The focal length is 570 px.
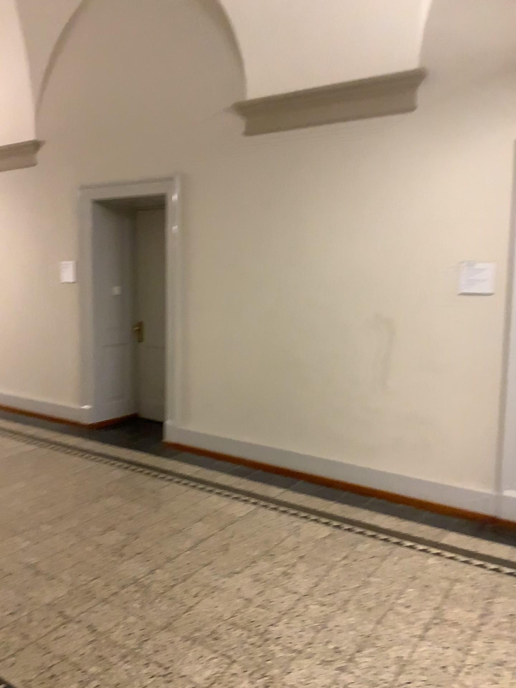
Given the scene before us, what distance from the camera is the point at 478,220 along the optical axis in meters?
3.74

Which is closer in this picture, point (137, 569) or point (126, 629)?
point (126, 629)

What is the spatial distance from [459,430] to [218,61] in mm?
3584

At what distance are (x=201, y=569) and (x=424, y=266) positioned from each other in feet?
8.05

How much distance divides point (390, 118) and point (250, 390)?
7.88 feet

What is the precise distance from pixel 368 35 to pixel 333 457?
3129 mm

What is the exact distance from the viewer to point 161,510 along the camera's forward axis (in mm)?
3816

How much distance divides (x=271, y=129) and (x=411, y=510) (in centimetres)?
309

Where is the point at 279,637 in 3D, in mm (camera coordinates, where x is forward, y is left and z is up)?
(2521, -100, -1329)

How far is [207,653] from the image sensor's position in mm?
2406

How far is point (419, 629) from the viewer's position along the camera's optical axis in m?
2.59

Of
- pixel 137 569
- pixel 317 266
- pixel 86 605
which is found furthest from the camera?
pixel 317 266

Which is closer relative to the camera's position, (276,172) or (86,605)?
(86,605)

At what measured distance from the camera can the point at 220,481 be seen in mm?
4395

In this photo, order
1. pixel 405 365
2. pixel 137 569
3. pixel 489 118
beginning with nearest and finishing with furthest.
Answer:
pixel 137 569
pixel 489 118
pixel 405 365

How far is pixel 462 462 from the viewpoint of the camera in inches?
155

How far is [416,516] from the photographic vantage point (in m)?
3.79

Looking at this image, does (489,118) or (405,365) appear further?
(405,365)

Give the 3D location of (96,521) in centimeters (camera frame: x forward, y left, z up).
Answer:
(364, 102, -118)

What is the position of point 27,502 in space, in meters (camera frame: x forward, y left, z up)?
(3.90, 1.58, -1.14)

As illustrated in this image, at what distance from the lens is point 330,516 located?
3.77 metres

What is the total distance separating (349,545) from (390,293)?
5.84 ft

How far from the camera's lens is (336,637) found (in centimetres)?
253
